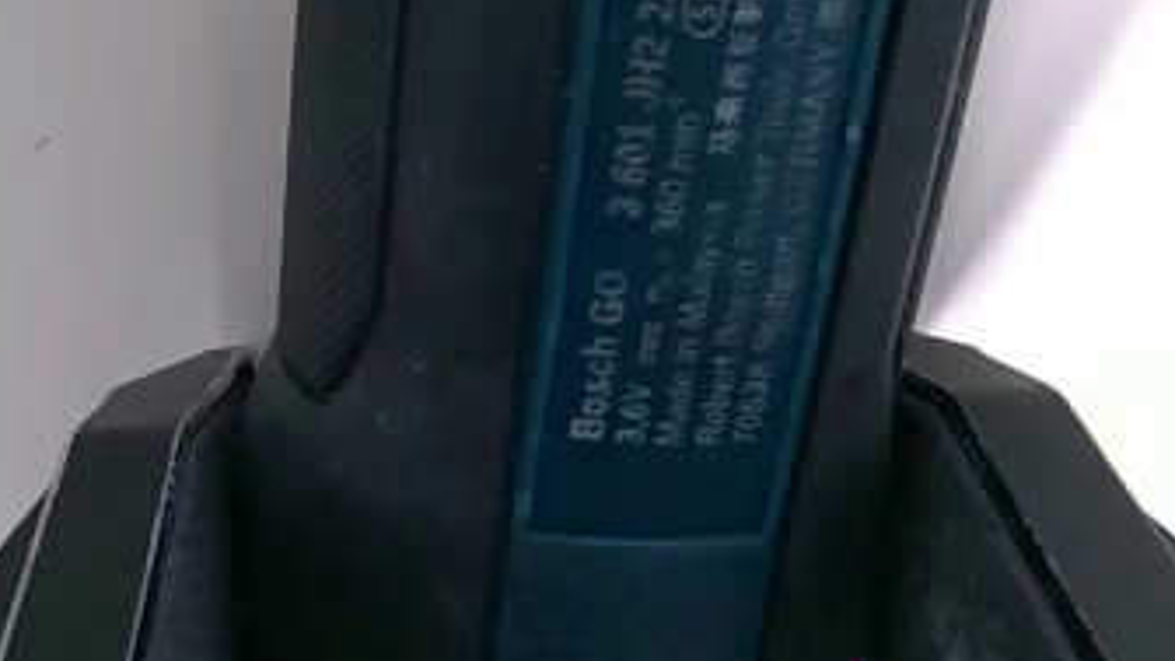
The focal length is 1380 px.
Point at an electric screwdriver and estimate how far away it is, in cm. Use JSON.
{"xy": [631, 50], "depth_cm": 6.2}
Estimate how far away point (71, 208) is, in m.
0.095
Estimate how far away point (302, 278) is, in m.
0.075
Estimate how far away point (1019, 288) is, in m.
0.097
